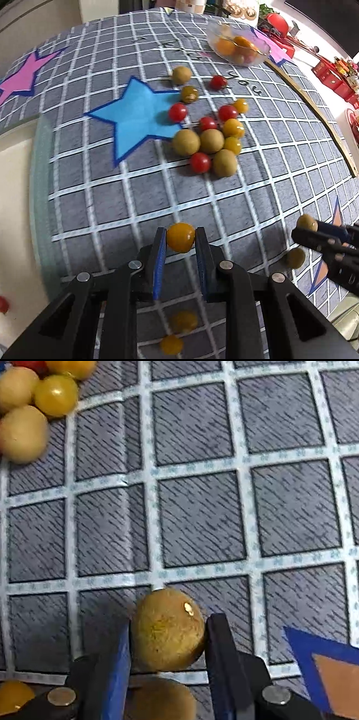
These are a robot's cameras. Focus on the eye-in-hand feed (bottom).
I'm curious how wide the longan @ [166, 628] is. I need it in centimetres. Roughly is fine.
2 cm
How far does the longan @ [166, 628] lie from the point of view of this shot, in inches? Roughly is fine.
4 in
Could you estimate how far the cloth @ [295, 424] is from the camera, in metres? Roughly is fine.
0.15 m
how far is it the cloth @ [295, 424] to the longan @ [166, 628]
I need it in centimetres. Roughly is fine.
10 cm
